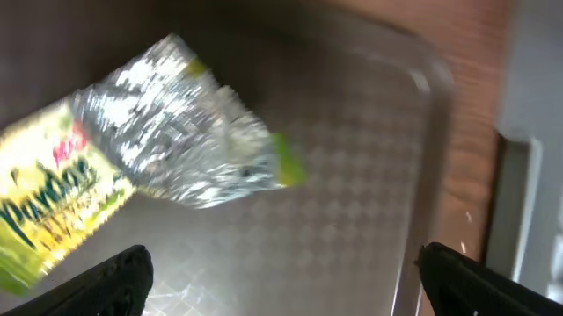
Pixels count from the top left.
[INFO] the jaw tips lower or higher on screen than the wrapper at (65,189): lower
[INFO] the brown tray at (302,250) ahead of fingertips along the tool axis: 8 cm
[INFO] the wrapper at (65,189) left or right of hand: left
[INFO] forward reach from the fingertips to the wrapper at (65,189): 4 cm
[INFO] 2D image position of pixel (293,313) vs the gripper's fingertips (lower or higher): lower
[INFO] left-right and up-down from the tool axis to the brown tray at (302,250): right: 1 cm / down: 7 cm
